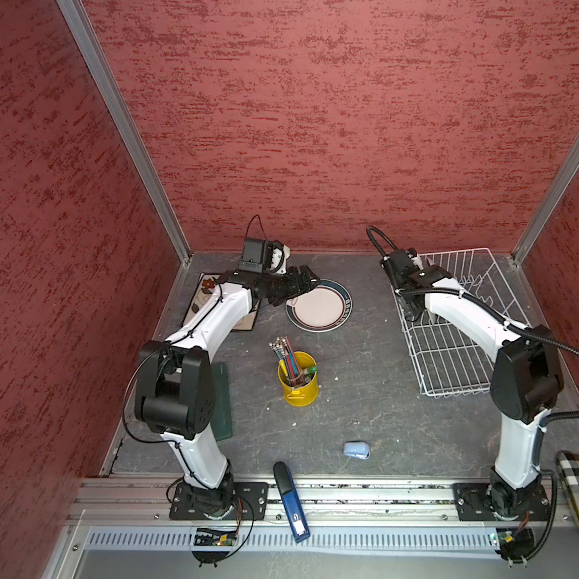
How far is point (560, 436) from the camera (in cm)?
85.3
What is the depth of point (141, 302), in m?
1.010
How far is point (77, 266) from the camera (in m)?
0.752
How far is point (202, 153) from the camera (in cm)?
98.6
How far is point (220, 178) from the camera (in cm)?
104.7
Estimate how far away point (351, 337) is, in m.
1.034
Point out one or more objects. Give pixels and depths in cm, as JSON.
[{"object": "square floral plate", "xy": [248, 322], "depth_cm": 102.5}, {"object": "blue black stapler", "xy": [281, 469], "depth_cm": 74.6}, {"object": "yellow pencil cup", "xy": [299, 387], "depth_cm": 80.3}, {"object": "green rectangular block", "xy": [221, 429], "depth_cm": 83.9}, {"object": "coloured pencils bundle", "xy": [284, 351], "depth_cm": 80.4}]
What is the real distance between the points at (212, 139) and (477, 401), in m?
0.994
